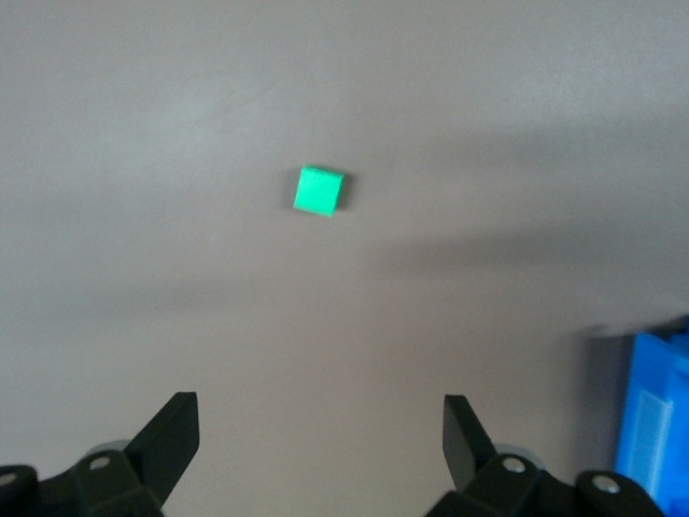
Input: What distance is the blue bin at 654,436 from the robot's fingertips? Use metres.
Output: Around 0.348 metres
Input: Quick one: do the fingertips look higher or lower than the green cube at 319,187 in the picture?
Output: Lower
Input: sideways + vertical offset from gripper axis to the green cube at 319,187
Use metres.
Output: 0.015 metres left, 0.110 metres up
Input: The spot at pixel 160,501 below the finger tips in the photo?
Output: Yes
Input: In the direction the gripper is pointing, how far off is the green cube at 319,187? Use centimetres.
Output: Around 21.6 centimetres
